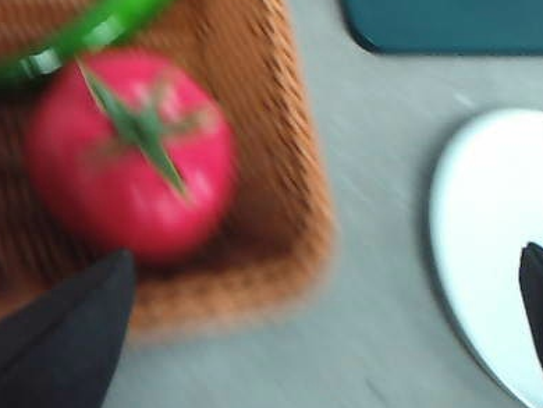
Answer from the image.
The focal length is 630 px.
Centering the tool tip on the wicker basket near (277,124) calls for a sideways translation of 2.5 centimeters to the left.
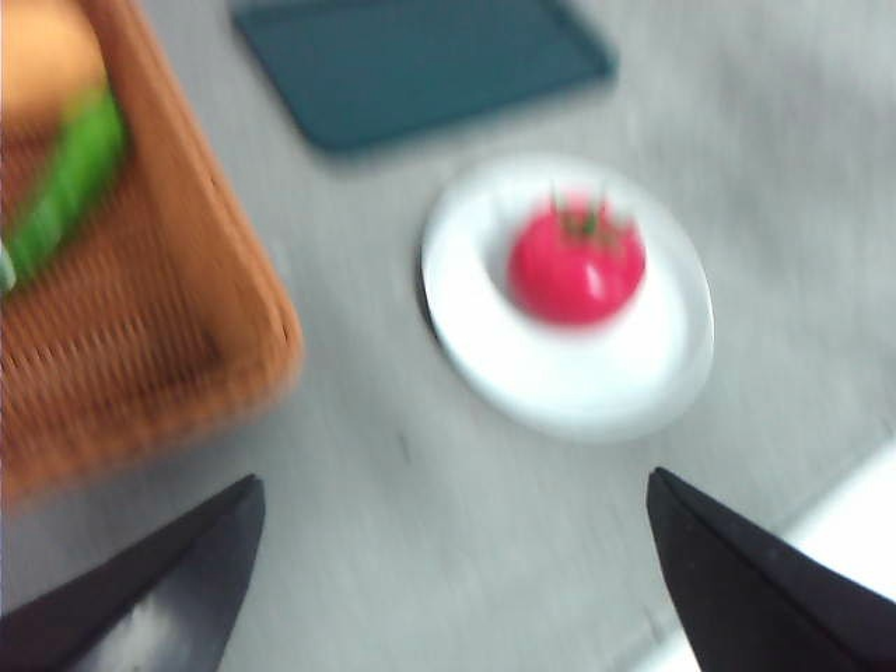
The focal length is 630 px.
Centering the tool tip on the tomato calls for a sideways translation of 6.5 centimeters to the right.
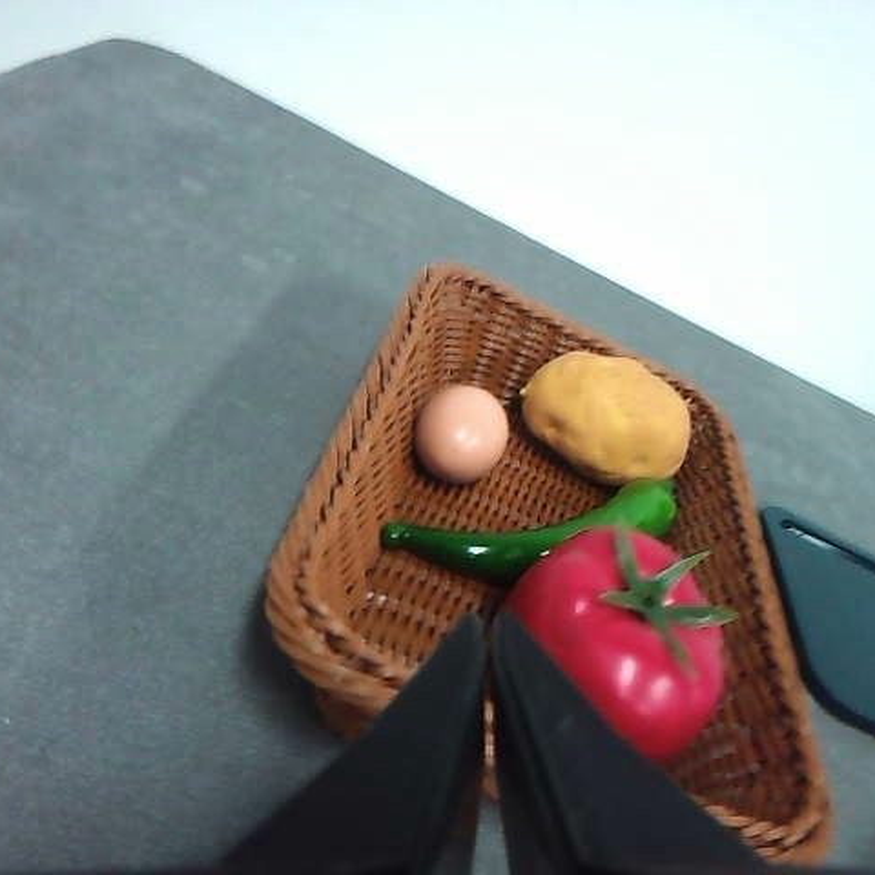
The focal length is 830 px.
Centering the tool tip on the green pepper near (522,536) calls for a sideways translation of 1.3 centimeters to the right.
